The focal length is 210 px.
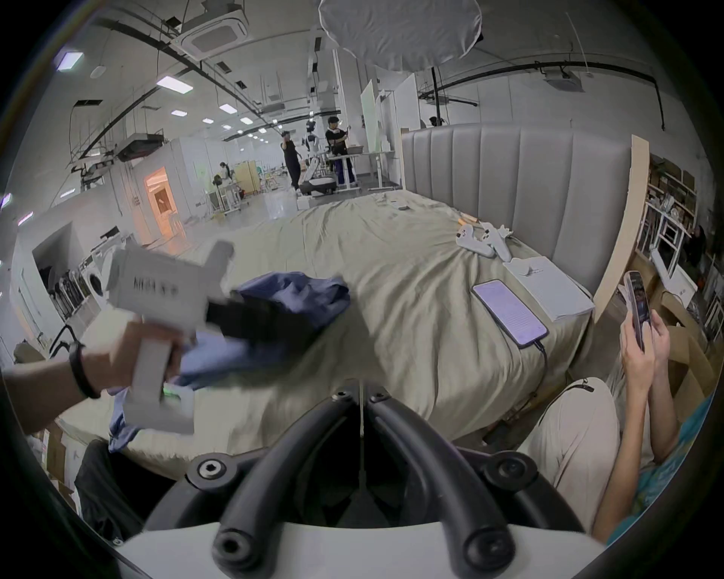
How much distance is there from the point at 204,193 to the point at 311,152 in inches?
175.86

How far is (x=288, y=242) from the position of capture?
0.711m

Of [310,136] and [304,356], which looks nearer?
[304,356]

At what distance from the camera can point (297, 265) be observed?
1.819ft

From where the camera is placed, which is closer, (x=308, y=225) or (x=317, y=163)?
(x=308, y=225)

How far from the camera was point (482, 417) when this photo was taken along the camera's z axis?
0.808 ft

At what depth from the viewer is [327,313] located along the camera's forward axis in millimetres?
340

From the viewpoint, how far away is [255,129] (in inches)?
205.96

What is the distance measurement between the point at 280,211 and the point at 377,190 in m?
1.793

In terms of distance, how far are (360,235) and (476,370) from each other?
0.524 metres

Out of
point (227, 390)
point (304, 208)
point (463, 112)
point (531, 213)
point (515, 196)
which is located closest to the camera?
point (227, 390)

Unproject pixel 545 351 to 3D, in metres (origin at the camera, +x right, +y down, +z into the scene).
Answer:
(0.295, 0.099, 0.252)

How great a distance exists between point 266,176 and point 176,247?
156.45 inches

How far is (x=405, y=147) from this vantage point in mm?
980

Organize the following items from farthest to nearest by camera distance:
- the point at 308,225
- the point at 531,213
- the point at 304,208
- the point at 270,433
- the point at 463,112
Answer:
the point at 463,112 > the point at 304,208 > the point at 308,225 > the point at 531,213 > the point at 270,433

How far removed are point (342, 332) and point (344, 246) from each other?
335 millimetres

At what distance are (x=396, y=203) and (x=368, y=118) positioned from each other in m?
3.889

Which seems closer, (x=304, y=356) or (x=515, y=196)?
(x=304, y=356)

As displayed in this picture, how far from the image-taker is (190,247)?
3.248 feet

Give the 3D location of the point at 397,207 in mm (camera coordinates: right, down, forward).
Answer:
(148, -346, 848)

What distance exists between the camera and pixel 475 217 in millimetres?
673

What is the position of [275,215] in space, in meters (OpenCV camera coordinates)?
(-1.521, -1.301, 3.393)

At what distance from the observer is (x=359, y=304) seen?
39.7 cm
